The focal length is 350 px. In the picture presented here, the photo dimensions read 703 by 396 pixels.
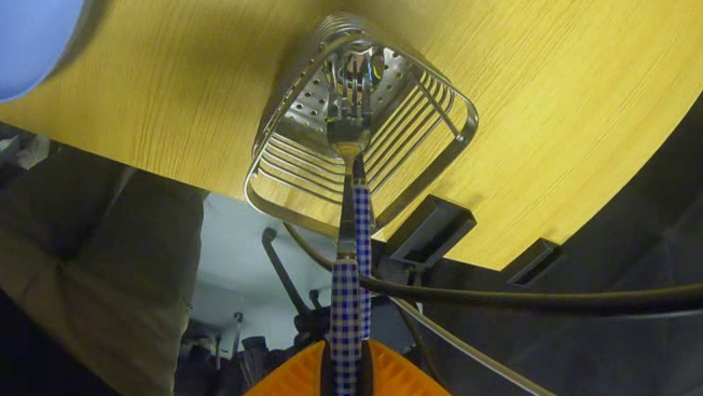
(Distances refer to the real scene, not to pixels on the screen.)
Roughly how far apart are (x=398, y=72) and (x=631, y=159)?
277 mm

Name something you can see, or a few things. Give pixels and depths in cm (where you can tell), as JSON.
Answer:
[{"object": "dark cable", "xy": [621, 297]}, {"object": "wire cutlery holder", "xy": [298, 167]}, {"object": "wooden table", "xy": [513, 43], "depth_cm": 20.7}]

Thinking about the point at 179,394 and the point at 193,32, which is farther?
the point at 179,394

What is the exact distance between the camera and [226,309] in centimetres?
141.4

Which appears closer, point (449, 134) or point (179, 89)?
point (179, 89)

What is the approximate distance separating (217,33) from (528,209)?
0.33 meters

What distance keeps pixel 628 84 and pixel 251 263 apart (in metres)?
1.24

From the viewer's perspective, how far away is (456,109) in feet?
0.80

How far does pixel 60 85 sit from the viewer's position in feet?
0.64

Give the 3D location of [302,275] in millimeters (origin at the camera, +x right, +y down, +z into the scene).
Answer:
(-185, 336, 1297)

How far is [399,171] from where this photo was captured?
11.25 inches

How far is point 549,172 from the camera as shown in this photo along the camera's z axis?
11.52 inches

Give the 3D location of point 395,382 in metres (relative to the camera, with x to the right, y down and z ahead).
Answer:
(0.015, 0.070, 0.101)

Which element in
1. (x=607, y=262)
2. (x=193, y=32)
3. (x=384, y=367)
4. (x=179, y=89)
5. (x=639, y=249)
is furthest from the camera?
(x=607, y=262)

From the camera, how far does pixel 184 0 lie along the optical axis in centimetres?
17.2

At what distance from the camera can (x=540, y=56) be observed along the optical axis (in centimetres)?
21.3

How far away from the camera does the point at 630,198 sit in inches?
19.99

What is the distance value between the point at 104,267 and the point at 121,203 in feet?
0.47
